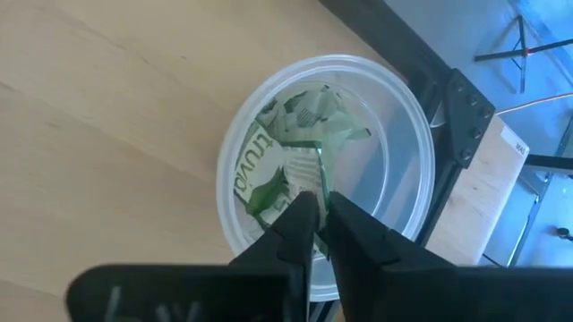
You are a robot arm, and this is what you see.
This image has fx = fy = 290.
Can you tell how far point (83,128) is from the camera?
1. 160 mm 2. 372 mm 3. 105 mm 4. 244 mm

1

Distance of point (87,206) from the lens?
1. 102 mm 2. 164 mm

2

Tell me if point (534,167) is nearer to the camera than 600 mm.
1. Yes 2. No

2

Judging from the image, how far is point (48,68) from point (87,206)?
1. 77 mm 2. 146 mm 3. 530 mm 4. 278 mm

1

